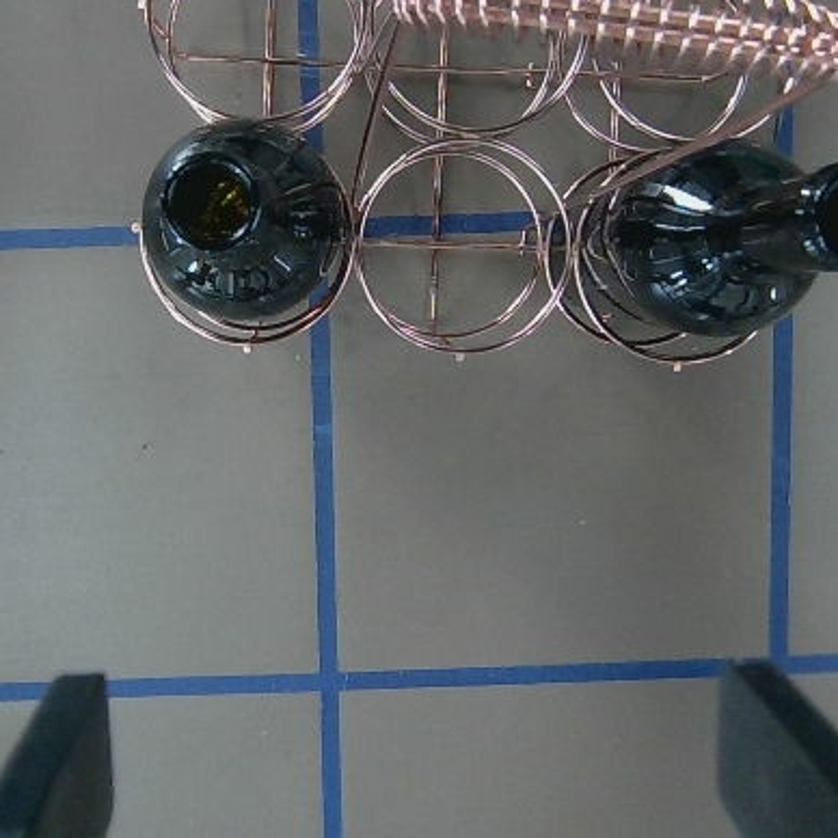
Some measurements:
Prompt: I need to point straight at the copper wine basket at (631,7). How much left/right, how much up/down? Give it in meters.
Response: 0.043 metres right, 0.114 metres up

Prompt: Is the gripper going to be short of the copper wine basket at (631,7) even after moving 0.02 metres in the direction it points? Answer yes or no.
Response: yes

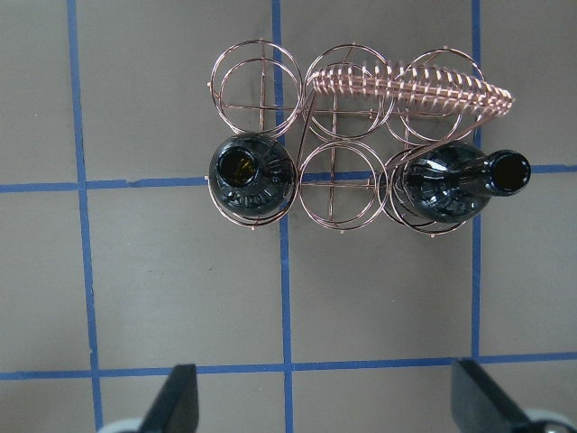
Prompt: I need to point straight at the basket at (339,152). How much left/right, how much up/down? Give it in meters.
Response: 0.046 metres right, 0.103 metres up

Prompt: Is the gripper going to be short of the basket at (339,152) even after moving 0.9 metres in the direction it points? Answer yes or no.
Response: no

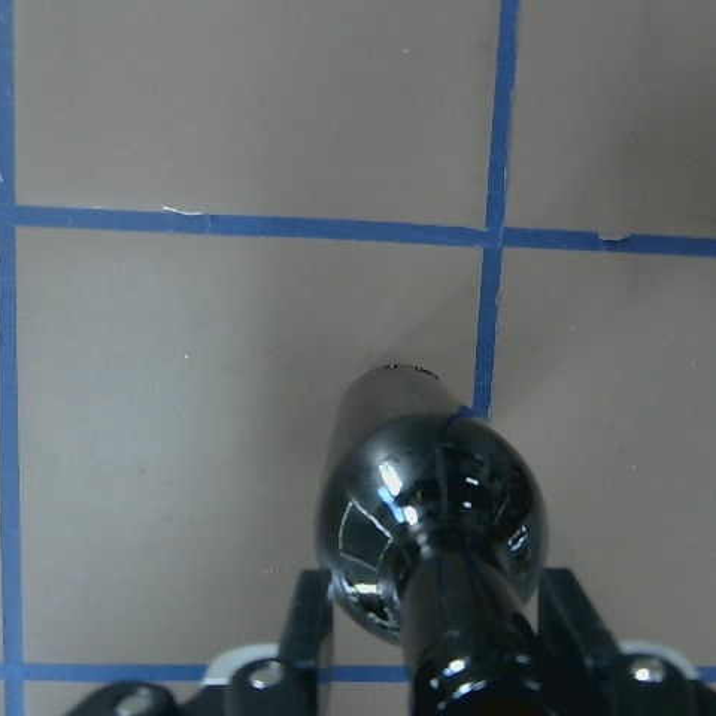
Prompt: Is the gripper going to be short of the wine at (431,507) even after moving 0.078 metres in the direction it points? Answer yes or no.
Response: no

